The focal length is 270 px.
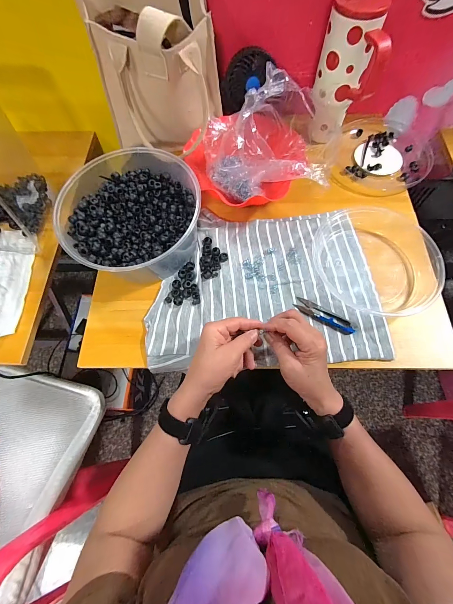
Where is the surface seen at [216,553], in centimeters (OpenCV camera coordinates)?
(-0.9, 22.5, 23.7)

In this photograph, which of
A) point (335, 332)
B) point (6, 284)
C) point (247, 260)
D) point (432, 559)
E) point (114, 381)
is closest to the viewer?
point (432, 559)

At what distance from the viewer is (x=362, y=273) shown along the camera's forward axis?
0.46m

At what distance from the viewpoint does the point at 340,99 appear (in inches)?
19.61

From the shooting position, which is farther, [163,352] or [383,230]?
[383,230]

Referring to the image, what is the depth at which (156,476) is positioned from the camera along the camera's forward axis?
33.6 centimetres

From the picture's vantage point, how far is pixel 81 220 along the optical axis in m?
0.43

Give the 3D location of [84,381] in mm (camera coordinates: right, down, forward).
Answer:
(-376, 210, 710)

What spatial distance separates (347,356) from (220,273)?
0.25 metres

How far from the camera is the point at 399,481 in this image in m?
0.33

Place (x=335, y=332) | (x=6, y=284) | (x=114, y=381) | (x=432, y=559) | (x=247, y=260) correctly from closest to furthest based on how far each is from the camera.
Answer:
(x=432, y=559), (x=335, y=332), (x=247, y=260), (x=6, y=284), (x=114, y=381)

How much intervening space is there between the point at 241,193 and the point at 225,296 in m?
0.21

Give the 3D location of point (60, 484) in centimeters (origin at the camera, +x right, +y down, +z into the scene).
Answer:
(-32.3, 35.7, 52.4)

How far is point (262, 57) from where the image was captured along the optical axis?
0.51m

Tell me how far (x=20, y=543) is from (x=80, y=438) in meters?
0.17

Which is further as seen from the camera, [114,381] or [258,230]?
[114,381]

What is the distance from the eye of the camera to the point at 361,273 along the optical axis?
0.46 metres

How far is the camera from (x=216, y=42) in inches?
20.81

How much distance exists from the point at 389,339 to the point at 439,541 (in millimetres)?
244

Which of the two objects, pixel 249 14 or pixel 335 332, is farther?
pixel 249 14

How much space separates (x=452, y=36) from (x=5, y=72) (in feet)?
2.93

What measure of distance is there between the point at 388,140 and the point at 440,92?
163 millimetres

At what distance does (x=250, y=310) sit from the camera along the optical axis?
0.44 metres
